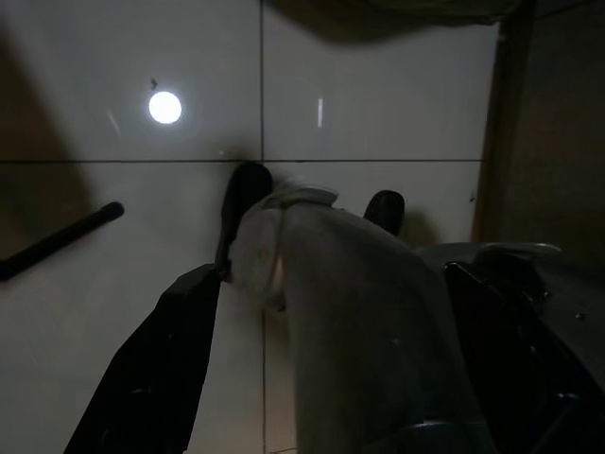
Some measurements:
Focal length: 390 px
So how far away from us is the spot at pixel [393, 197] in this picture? ~62.7 cm
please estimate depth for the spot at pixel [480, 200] ~70.9 cm
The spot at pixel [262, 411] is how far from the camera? ~71.0 cm
